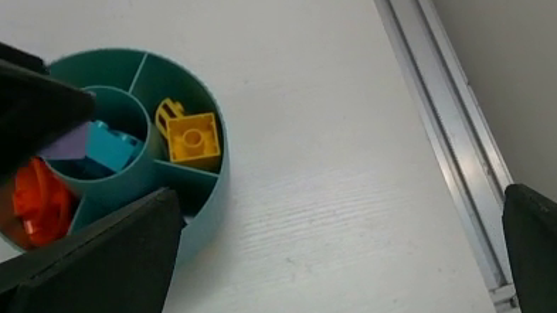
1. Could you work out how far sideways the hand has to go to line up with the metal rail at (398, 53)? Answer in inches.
right: 1.8 in
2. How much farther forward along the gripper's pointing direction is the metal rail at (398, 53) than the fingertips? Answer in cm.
approximately 32.2 cm
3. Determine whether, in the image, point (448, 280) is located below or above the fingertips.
below
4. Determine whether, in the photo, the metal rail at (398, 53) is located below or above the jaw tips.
above
